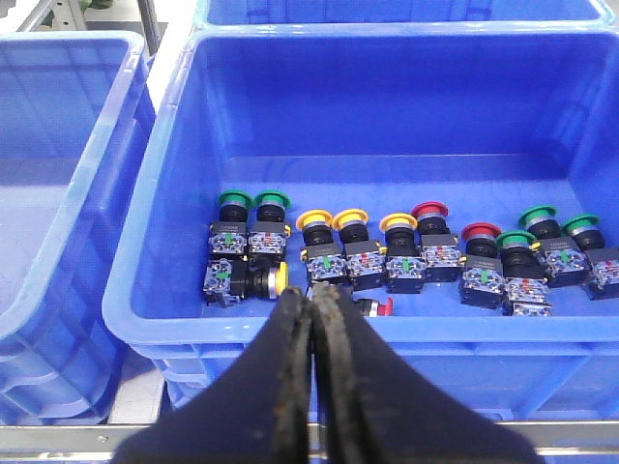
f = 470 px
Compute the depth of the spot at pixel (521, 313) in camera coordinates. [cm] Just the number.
40.7
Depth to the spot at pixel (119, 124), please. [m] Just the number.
0.383
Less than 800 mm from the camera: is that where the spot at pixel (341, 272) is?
Yes.
